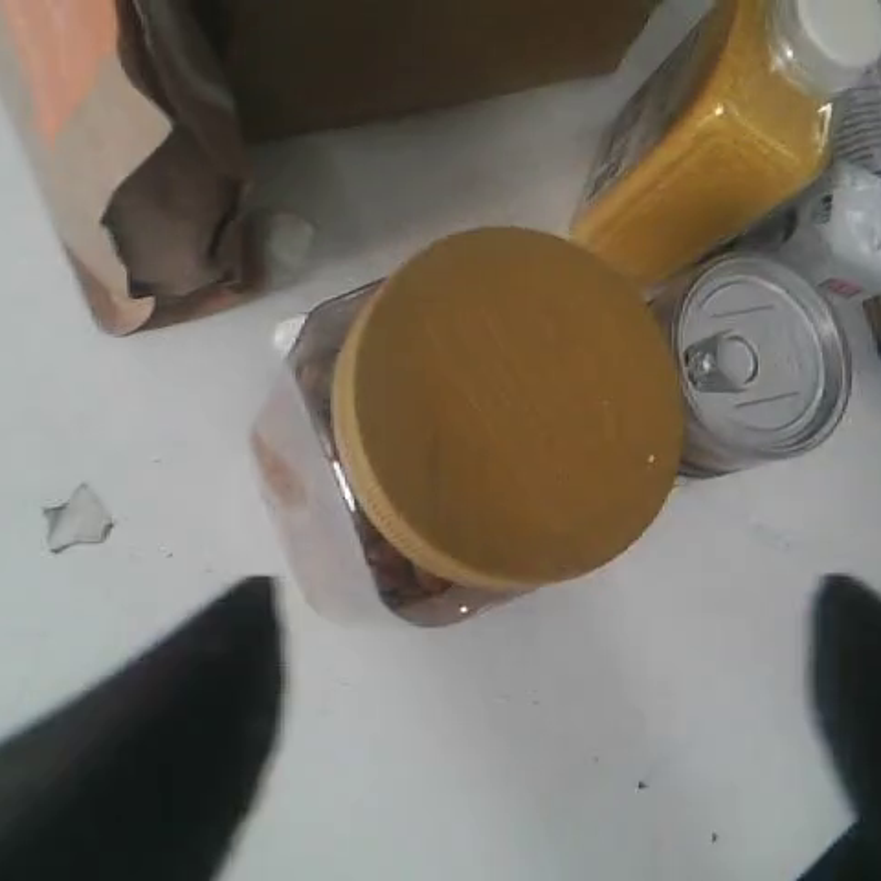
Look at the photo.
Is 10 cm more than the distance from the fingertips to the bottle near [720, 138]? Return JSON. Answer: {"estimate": false}
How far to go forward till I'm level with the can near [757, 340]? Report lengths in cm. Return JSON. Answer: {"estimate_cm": 20.5}
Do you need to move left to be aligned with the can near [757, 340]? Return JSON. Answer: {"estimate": false}
